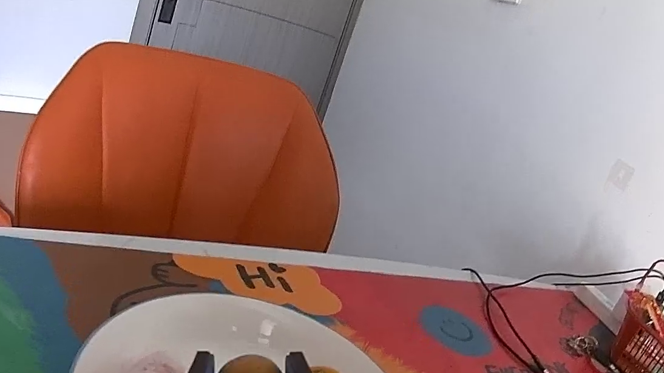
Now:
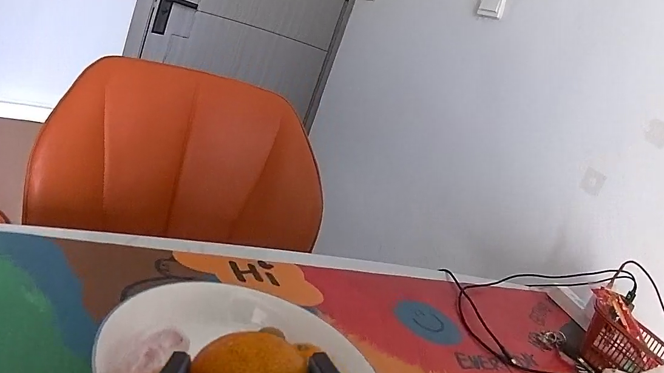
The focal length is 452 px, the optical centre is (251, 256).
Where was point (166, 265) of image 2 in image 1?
[165, 271]
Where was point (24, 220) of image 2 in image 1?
[15, 220]
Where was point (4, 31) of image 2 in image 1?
[6, 24]
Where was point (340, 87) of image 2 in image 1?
[353, 76]
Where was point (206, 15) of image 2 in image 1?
[213, 3]
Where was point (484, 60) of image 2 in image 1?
[503, 47]
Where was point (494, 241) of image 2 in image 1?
[516, 236]
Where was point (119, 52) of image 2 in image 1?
[123, 40]
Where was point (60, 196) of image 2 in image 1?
[55, 194]
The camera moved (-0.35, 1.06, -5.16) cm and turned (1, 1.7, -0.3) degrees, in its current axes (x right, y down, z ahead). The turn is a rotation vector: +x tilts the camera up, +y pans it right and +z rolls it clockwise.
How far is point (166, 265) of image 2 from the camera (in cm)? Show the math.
Same point in image 1: (165, 271)
Lens distortion: small
Without the rotation = (165, 271) rotated by (-1, -1.7, 0.3) degrees = (151, 279)
Parallax in x = 151 − 166 = -15 px
Pixels from centre = 151 − 251 = -100 px
Depth = (focal length × move right − pixels from centre × move ahead) ÷ parallax = (452 × (-0.35) − (-100) × (-5.16)) ÷ (-15) = (-158.2 − 516) ÷ (-15) = -674.2 ÷ (-15) = 44.9 cm
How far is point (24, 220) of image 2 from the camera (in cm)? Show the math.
Same point in image 1: (15, 220)
Lens distortion: too large to triangulate
Depth ≈ 59.8 cm
